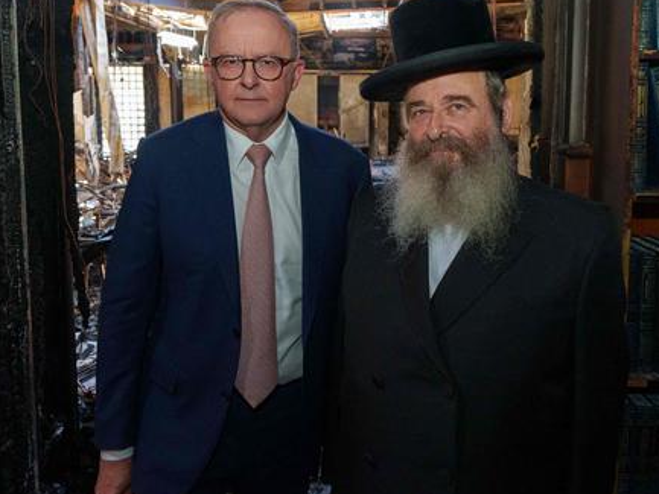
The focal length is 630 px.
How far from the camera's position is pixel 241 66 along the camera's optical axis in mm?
1639

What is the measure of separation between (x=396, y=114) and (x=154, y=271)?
1006 cm

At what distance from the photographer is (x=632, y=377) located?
6.77 feet

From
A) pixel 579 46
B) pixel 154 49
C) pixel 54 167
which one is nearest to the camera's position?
pixel 579 46

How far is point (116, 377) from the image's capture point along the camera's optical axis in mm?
1611

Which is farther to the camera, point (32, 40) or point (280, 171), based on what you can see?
point (32, 40)

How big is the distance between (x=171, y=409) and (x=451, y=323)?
75 cm

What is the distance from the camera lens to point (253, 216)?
5.34ft

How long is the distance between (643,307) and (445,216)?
1.01 m

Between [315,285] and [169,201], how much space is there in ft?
1.40

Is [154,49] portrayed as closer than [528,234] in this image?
No

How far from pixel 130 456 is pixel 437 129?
1163 mm

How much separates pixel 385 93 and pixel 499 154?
358mm

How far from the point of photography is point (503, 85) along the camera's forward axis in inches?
62.6

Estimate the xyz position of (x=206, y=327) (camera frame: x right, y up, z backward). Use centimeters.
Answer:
(-31, -20, -159)

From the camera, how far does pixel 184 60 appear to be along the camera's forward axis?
1074 centimetres

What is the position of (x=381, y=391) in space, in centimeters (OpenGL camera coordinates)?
(12, -34, -146)

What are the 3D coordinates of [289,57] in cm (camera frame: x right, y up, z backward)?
(-11, 51, -168)

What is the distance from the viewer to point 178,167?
1.62 m

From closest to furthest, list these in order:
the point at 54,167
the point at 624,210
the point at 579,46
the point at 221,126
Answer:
the point at 221,126
the point at 624,210
the point at 579,46
the point at 54,167

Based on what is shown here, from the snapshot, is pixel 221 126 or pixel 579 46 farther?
pixel 579 46

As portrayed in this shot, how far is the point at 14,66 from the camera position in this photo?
2.24 m

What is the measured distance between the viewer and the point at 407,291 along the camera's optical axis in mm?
1439
